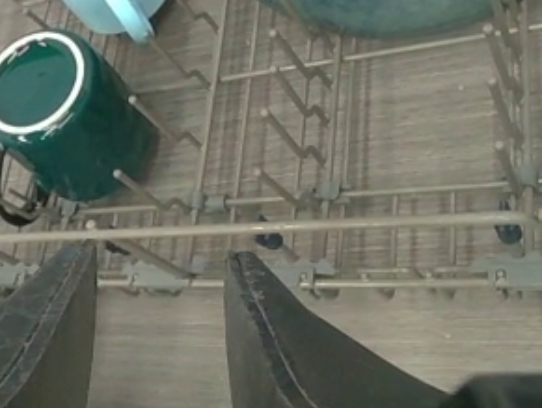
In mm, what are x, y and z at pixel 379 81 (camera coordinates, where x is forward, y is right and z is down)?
(464, 66, -76)

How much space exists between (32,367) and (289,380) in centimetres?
2.9

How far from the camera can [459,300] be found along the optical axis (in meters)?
0.41

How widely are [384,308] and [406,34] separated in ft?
0.50

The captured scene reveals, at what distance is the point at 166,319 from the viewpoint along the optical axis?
18.46 inches

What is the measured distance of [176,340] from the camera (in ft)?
1.52

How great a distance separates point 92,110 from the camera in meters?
0.41

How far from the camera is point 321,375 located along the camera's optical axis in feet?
0.28

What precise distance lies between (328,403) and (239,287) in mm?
48

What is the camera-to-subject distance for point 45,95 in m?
0.41

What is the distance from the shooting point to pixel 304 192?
45.2 centimetres

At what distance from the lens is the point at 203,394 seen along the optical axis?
443mm

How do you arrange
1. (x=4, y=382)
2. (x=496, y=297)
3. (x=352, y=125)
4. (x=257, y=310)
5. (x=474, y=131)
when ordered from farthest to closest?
1. (x=352, y=125)
2. (x=474, y=131)
3. (x=496, y=297)
4. (x=257, y=310)
5. (x=4, y=382)

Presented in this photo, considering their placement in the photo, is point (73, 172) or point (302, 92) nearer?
point (73, 172)

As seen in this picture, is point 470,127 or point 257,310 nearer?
point 257,310

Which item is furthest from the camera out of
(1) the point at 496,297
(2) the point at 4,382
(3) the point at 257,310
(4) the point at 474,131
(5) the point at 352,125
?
(5) the point at 352,125

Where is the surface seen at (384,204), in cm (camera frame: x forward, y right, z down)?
(43.6, 6.4, 0.0)

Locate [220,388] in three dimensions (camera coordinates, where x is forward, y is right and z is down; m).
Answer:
(0.440, -0.031, 0.110)

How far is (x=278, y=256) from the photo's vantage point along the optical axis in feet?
1.35

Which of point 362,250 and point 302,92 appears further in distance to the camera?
point 302,92

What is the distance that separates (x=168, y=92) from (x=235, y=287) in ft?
1.37

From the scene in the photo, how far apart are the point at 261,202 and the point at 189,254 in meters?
0.07

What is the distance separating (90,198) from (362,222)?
251 mm
